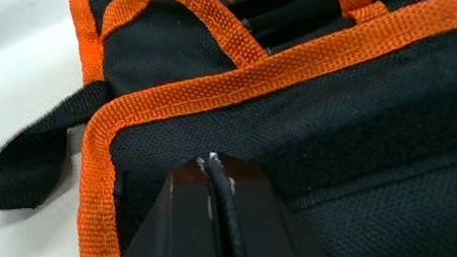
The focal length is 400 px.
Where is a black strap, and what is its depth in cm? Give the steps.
Pixel: (19, 178)
Endpoints: (21, 131), (62, 168)
Apparent span = sqrt((62 - 21)^2 + (168 - 131)^2) = 55 px
True span ≈ 1.8 cm
Depth = focal length * true span / apparent span = 400 * 1.8 / 55 = 13.1 cm
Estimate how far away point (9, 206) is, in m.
0.119
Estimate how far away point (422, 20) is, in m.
0.101
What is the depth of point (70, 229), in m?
0.113
